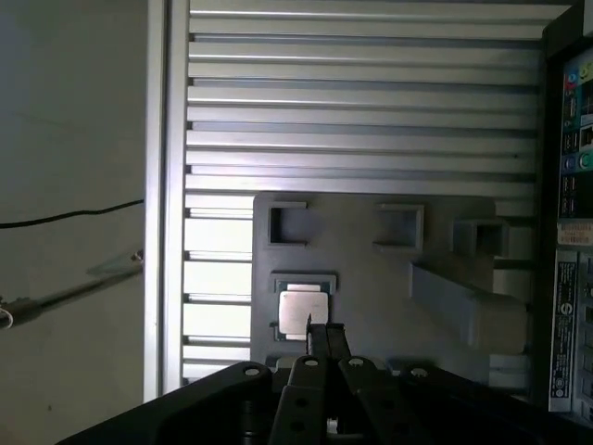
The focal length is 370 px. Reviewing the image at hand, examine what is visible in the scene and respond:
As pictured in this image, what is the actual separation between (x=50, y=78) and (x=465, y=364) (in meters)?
1.40

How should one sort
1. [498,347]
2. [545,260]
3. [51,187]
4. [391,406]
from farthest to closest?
[51,187] > [545,260] > [498,347] > [391,406]

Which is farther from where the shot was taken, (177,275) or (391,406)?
(177,275)

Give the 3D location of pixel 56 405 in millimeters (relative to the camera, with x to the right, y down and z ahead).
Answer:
(-798, 593, 1202)

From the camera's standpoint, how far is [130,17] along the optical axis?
115.0 centimetres

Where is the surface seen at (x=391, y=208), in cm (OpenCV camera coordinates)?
(7.5, -1.5, 29.1)

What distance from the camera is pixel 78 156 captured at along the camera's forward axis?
1.17m

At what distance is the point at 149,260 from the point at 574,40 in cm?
39.4

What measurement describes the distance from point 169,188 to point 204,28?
5.88 inches

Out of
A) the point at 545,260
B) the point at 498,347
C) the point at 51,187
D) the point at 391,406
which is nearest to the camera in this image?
the point at 391,406

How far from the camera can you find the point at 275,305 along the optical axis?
0.33m

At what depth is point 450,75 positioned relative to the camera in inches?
12.91

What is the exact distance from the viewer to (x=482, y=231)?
0.31 m

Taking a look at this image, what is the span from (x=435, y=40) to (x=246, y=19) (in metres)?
0.17

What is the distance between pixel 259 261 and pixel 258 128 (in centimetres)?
12.1

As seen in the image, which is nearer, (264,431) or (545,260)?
(264,431)

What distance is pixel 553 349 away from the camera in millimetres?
315

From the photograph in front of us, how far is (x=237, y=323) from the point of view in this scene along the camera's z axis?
34.0 centimetres

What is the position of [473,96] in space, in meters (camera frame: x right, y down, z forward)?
(0.159, -0.118, 0.328)

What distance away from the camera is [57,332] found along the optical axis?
1.19 metres

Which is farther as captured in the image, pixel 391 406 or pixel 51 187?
pixel 51 187

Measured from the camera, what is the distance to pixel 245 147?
0.34 m

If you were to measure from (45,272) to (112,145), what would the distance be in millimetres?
468
